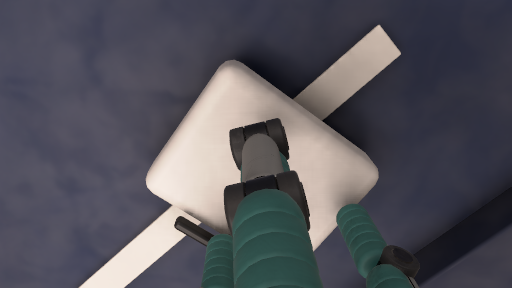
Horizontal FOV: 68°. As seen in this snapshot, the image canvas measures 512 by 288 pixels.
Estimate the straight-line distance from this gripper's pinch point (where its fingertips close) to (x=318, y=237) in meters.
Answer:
0.043

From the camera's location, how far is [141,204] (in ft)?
0.750

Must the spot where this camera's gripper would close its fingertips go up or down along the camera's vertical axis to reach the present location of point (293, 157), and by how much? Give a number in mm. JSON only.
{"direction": "up", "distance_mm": 25}

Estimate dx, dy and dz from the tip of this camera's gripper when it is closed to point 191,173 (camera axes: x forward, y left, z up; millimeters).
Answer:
(16, 43, 17)

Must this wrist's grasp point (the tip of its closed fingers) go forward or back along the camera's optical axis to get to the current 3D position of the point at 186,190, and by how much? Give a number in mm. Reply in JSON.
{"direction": "forward", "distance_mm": 20}

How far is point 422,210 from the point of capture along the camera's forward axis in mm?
234

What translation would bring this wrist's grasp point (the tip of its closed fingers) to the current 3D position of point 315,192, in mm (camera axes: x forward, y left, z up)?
(22, -19, 7)

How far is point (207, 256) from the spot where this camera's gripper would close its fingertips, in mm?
41

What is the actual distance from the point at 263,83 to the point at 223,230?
0.080 m

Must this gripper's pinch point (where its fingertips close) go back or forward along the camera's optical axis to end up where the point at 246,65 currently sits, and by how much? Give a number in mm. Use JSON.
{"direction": "forward", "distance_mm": 28}

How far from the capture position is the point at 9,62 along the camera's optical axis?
198 mm

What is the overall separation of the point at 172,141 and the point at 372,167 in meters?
0.101

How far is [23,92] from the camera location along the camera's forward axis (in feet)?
0.668

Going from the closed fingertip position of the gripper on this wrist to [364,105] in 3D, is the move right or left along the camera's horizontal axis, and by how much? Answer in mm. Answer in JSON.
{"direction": "right", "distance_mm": 48}

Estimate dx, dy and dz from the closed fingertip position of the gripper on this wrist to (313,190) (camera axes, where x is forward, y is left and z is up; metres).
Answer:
(0.021, -0.018, 0.008)

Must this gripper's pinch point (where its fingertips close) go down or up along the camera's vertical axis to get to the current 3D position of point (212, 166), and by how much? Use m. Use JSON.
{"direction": "up", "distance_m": 0.020}

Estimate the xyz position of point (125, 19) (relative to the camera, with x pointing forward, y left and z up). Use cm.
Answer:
(19.2, 6.6, 6.3)

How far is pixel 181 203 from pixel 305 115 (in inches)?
3.04

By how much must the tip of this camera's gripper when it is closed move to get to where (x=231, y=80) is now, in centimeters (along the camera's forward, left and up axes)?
(0.1, 2.2, 6.0)

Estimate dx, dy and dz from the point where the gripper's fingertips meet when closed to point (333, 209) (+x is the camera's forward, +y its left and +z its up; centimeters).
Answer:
(2.5, -2.9, -0.2)
